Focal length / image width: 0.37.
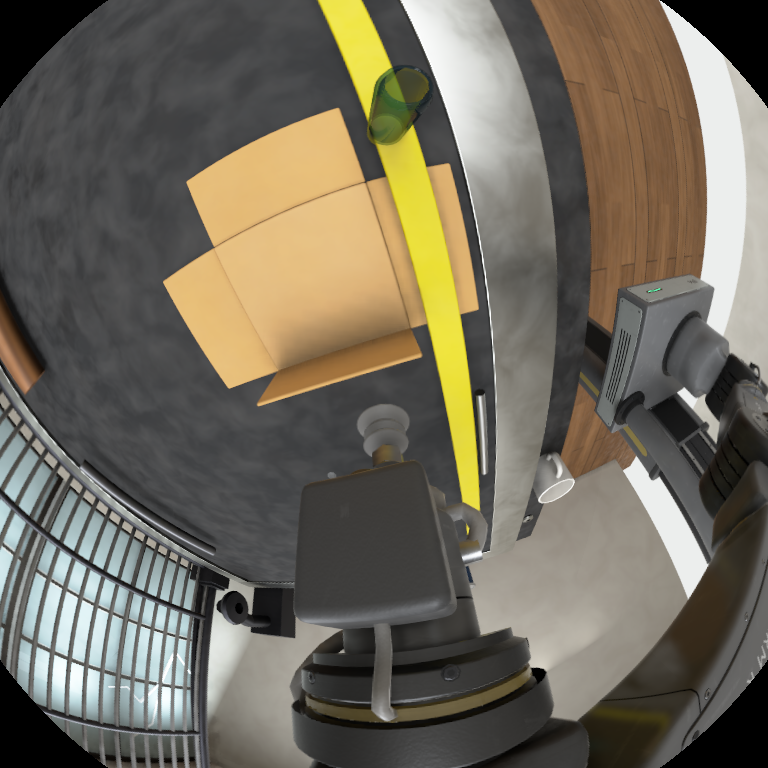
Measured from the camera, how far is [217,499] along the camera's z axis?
0.40 meters

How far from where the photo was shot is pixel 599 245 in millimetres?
1043

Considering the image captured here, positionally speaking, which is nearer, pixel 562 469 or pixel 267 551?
pixel 562 469

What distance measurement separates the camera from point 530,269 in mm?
222

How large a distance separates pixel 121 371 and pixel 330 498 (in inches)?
13.89

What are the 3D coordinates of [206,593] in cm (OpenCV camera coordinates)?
(-69.4, 81.9, 74.6)

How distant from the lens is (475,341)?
0.26m

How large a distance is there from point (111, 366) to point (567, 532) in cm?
310.2

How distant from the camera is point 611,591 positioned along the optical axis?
4.702ft

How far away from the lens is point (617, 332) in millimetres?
403

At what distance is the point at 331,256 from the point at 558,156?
29.3cm

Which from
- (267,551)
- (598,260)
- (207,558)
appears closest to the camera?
(267,551)

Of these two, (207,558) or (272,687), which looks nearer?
(207,558)

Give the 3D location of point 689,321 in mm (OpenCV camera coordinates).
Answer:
(589, -120, 311)

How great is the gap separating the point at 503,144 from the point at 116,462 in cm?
68.9

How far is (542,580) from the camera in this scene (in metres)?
1.81

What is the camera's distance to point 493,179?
173 mm

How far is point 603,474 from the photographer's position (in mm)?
2311

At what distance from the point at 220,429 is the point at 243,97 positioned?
0.34 m

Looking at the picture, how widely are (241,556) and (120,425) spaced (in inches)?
19.20

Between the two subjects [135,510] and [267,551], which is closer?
[135,510]

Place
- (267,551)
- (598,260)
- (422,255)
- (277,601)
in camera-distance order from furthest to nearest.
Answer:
(598,260) > (277,601) > (267,551) > (422,255)

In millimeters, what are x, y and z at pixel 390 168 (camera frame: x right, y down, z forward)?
(5, -150, 160)
